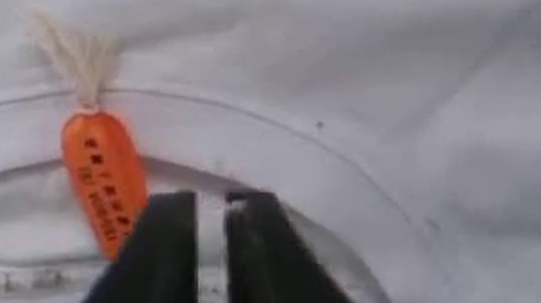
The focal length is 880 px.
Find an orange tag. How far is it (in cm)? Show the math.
Position in the image: (102, 161)
Opposite edges: (78, 193), (142, 167)
Size in pixels = √((142 - 78)² + (193 - 167)²) = 69 px
Real size ≈ 1.8 cm
Distance from the camera = focal length × real size / size in pixels = 880 × 1.8 / 69 = 23.0 cm
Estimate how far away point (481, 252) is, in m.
0.24
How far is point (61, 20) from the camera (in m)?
0.23
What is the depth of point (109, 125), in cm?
23.0
